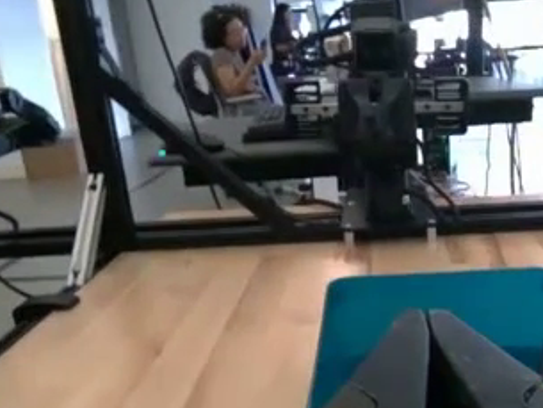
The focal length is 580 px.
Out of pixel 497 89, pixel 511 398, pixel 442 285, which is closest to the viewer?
pixel 511 398

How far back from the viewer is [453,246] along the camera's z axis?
0.680 metres

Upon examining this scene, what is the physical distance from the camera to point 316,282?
630 mm

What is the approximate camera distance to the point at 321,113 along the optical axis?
0.592m

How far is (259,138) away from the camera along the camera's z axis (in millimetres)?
1160

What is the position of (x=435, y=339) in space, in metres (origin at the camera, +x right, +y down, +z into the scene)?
(0.025, 0.021, 0.086)

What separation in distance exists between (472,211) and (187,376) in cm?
46.2

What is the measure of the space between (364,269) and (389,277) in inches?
8.78

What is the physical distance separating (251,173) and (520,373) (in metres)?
1.024

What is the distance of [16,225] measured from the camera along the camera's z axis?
856 millimetres

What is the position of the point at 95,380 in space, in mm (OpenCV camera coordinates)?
(-139, 143, 492)

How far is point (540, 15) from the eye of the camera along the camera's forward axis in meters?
4.265

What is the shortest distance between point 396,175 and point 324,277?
17.5 cm

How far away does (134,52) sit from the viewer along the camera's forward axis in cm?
476.3

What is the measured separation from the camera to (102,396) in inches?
18.37

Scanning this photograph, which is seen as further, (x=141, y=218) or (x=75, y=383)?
(x=141, y=218)

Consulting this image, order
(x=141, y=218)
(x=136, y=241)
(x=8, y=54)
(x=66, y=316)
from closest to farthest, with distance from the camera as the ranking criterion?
1. (x=66, y=316)
2. (x=136, y=241)
3. (x=141, y=218)
4. (x=8, y=54)

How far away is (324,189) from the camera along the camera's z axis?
1066 millimetres

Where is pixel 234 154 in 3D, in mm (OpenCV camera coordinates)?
(-62, -90, 1093)

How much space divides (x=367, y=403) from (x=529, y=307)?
39.8 centimetres

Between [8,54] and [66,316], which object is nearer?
[66,316]

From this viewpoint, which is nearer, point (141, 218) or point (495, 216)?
point (495, 216)

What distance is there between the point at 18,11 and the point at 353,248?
4440mm
